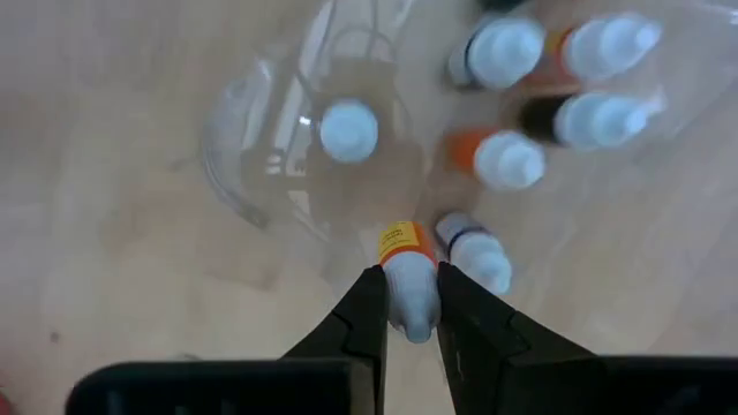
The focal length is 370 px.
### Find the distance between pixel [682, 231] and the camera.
0.171 metres

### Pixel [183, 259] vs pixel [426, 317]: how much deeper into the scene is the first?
0.070 metres

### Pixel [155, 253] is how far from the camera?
0.156 metres

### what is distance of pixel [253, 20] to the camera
0.134 metres

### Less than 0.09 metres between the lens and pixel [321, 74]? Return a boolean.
False

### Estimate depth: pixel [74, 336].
0.164 metres

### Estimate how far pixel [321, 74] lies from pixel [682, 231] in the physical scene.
0.177 metres

